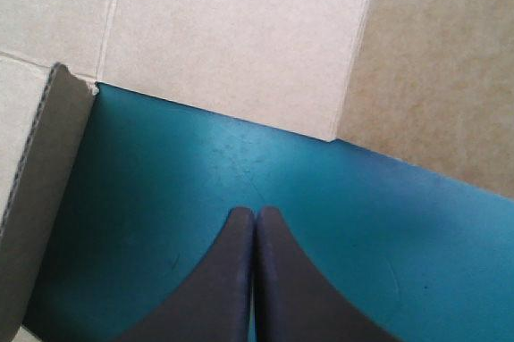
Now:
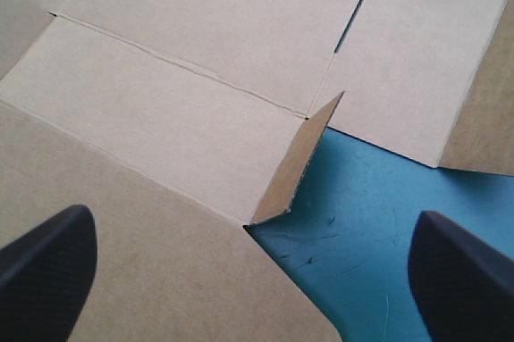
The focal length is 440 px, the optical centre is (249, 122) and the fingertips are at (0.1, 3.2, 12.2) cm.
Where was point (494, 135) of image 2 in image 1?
[431, 79]
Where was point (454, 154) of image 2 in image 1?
[361, 117]
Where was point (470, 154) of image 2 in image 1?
[389, 120]
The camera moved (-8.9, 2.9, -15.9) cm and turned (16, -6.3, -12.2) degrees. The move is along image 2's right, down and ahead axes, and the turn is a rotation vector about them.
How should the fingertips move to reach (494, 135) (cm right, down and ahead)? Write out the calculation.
In image 1: (431, 79)
Lens distortion: small
Without the rotation = (431, 79) rotated by (-16, 6.3, 12.2) degrees = (488, 252)
Disparity in y = 252 - 135 = 117 px
Pixels from centre = 252 - 122 = 130 px
Depth = (focal length * move down - pixels from centre * move ahead) / disparity = (440 * 2.9 - 130 * (-15.9)) / 117 = (1276 - (-2067)) / 117 = 3343 / 117 = 28.6 cm
Right of the camera = (x - centre x) * depth / focal length = (494 - 249) * 28.6 / 440 = 15.9 cm
Down from the camera = (y - centre y) * depth / focal length = (135 - 122) * 28.6 / 440 = 0.8 cm
Offset = (right, down, depth) - fingertips = (15.9, 0.8, 28.6) - (0.1, 3.2, 12.2) = (15.8, -2.4, 16.4) cm
If I closed now, would that point be between the fingertips? no
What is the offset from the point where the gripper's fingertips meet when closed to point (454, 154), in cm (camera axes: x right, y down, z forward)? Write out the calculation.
In image 1: (361, 117)
Lens distortion: small
Without the rotation = (361, 117) rotated by (-16, 6.3, 12.2) degrees = (405, 276)
Disparity in y = 276 - 154 = 122 px
Pixels from centre = 276 - 122 = 154 px
Depth = (focal length * move down - pixels from centre * move ahead) / disparity = (440 * 2.9 - 154 * (-15.9)) / 122 = (1276 - (-2448.6)) / 122 = 3724.6 / 122 = 30.5 cm
Right of the camera ≈ 14.1 cm
Down from the camera ≈ 2.1 cm
Offset = (right, down, depth) - fingertips = (14.1, 2.1, 30.5) - (0.1, 3.2, 12.2) = (14.0, -1.1, 18.3) cm
If I closed now, would that point be between the fingertips? no
